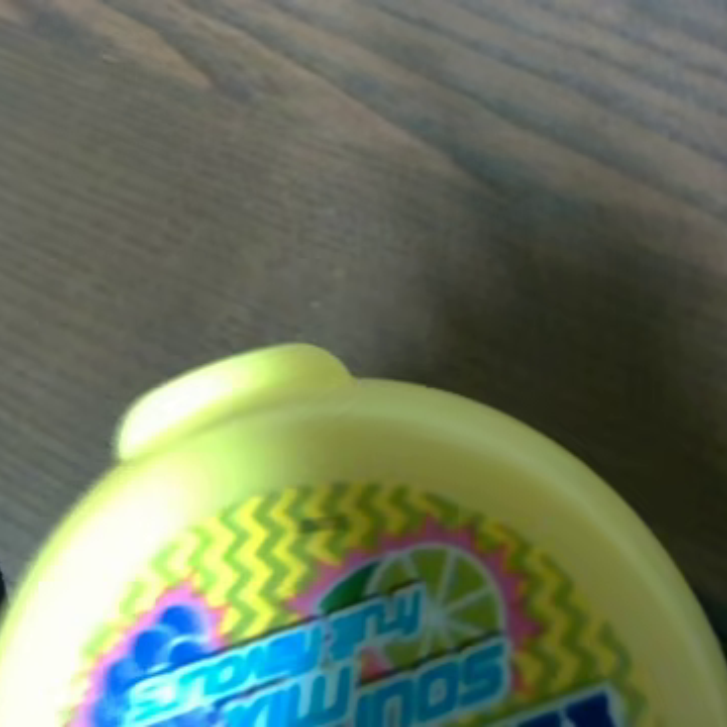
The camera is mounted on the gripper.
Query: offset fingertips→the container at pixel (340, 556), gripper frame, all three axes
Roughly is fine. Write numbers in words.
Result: right zero inches, up one inch, back one inch
